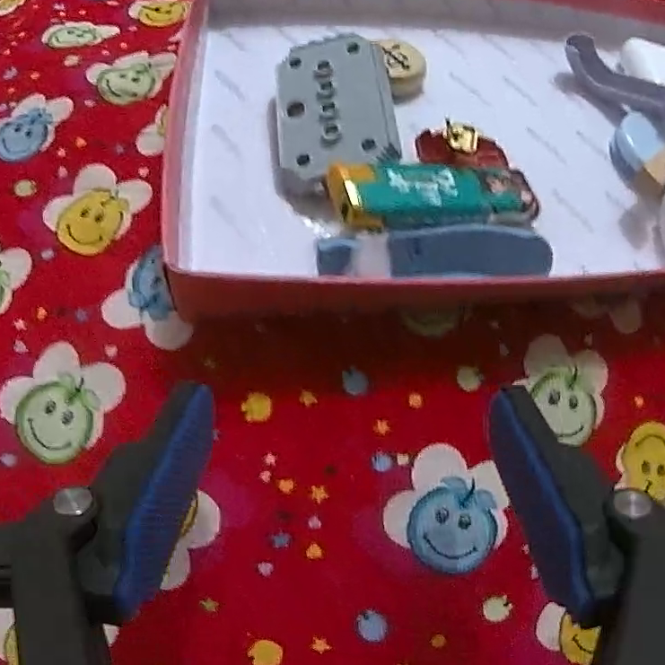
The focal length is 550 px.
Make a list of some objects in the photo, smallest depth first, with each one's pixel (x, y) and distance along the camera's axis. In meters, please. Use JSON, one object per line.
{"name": "blue plastic object", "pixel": [153, 524], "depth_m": 0.079}
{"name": "blue plastic object", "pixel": [465, 249], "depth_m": 0.178}
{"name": "gray plastic block", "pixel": [334, 103], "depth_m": 0.191}

